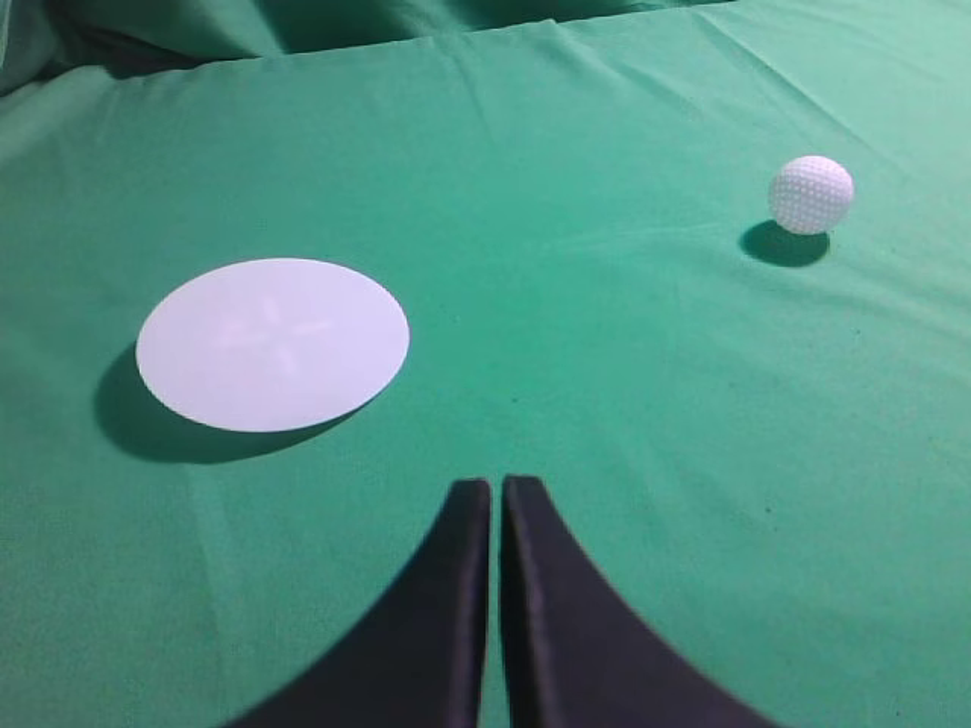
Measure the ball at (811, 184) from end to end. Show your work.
Actual size ≈ 3.8 cm
Endpoints: (807, 234), (814, 157)
Apparent size = √((814 − 807)² + (234 − 157)²) = 77 px
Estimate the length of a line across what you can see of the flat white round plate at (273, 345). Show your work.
Actual size ≈ 12.0 cm
Endpoints: (135, 345), (408, 345)
Apparent size = 408 − 135 = 273 px
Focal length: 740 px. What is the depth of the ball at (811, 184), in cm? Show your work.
Distance from the camera = focal length × actual size ÷ apparent size = 740 × 3.8 ÷ 77 = 36.5 cm
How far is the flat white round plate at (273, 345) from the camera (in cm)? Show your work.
Distance from the camera = focal length × actual size ÷ apparent size = 740 × 12.0 ÷ 273 = 32.5 cm
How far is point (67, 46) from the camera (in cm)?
57.5
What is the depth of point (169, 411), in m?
0.318
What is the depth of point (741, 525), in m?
0.263
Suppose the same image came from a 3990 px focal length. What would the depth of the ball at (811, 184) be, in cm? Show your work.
Distance from the camera = focal length × actual size ÷ apparent size = 3990 × 3.8 ÷ 77 = 196.9 cm
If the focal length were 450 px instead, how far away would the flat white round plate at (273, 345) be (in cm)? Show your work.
Distance from the camera = focal length × actual size ÷ apparent size = 450 × 12.0 ÷ 273 = 19.8 cm
